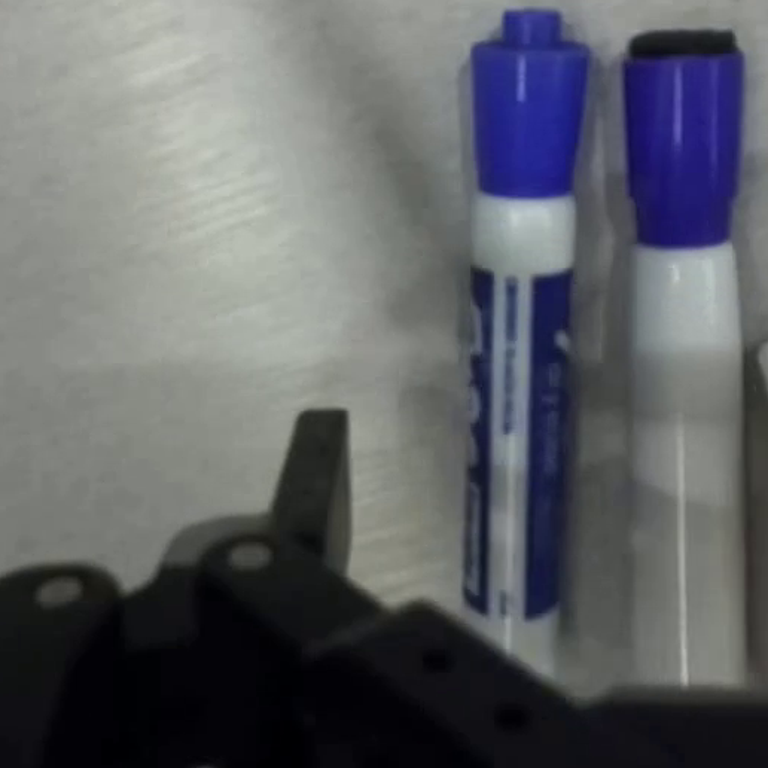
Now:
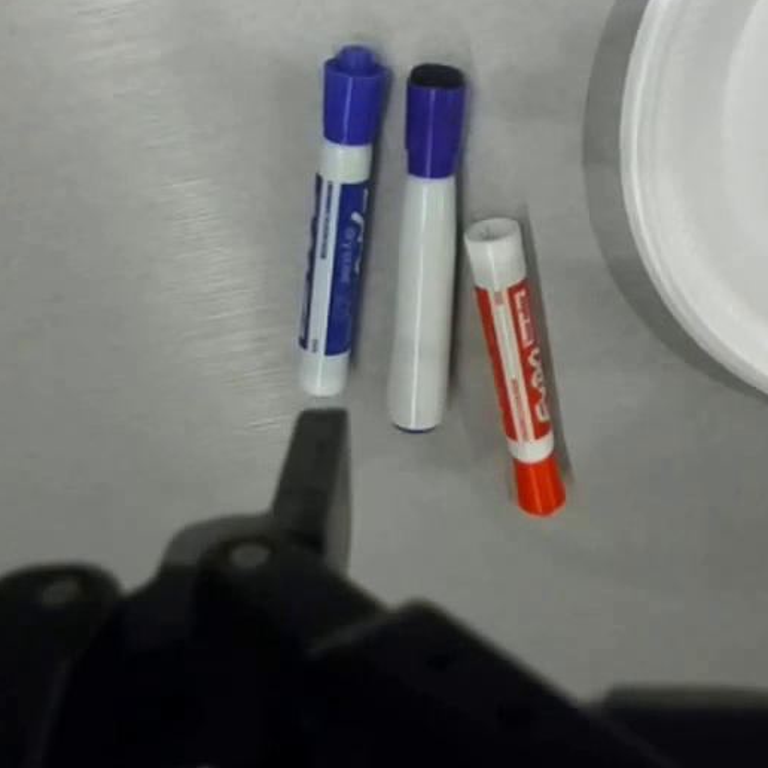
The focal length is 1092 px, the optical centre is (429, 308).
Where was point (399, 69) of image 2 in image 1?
[605, 48]
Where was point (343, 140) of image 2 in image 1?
[517, 191]
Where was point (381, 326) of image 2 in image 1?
[609, 545]
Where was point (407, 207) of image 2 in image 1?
[641, 313]
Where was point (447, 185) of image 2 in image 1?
[718, 261]
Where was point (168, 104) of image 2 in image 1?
[186, 172]
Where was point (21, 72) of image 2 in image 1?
out of view
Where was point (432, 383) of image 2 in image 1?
[718, 654]
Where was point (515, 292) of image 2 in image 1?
out of view
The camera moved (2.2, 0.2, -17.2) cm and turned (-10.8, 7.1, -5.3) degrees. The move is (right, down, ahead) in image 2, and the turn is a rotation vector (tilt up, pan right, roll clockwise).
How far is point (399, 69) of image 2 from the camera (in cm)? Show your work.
In image 1: (605, 48)
Lens distortion: small
With the camera's turn undone = (605, 48) rotated by (10.8, -7.1, 5.3) degrees = (509, -165)
Disparity in y = -165 − 69 = -234 px
Pixels from centre = -165 − 308 = -473 px
Depth = (focal length × move down − pixels from centre × move ahead) / disparity = (1092 × 0.2 − (-473) × (-17.2)) / (-234) = (218.4 − 8135.6) / (-234) = -7917.2 / (-234) = 33.8 cm
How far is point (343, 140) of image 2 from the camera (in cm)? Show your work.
In image 1: (517, 191)
Lens distortion: small
With the camera's turn undone = (517, 191) rotated by (10.8, -7.1, 5.3) degrees = (403, -21)
Disparity in y = -21 − 140 = -161 px
Pixels from centre = -21 − 308 = -329 px
Depth = (focal length × move down − pixels from centre × move ahead) / disparity = (1092 × 0.2 − (-329) × (-17.2)) / (-161) = (218.4 − 5658.8) / (-161) = -5440.4 / (-161) = 33.8 cm
